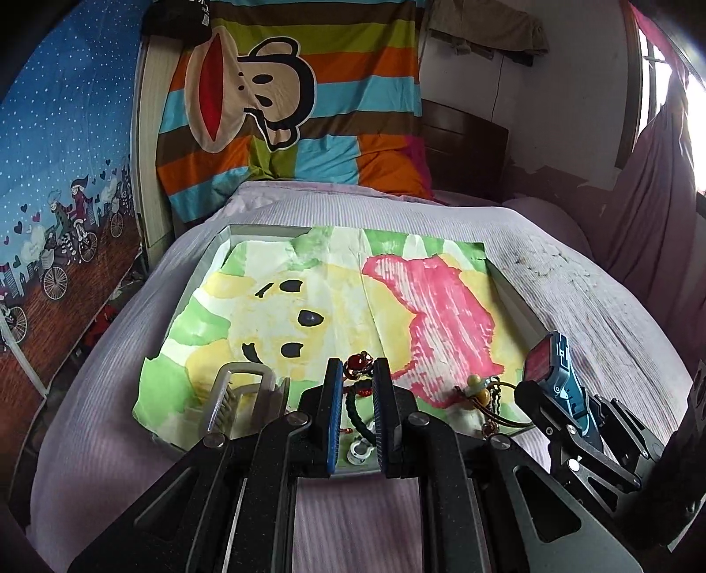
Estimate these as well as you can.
The depth of the point at (229, 489) is 5.5 cm.
Judging by eye, the point at (309, 336) is 22.3 cm from the camera.
Between the point at (138, 426) and the point at (346, 65), the object deeper in the scene is the point at (346, 65).
From the viewpoint of this photo, the point at (238, 188) is 96.0 cm away.
From the viewpoint of this photo, the point at (300, 454) is 6.6 cm away.
